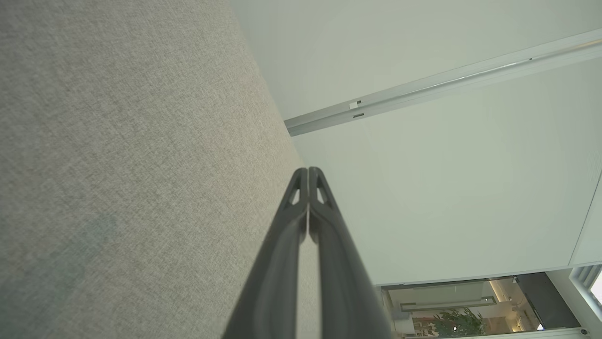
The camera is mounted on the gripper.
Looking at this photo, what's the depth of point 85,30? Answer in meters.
0.130 m.
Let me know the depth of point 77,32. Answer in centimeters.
12.5 cm.
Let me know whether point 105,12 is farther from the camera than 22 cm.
No.
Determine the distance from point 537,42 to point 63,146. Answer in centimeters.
89.1 cm.
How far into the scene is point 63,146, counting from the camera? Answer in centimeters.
11.1 cm.
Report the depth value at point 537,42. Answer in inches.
21.4 in.
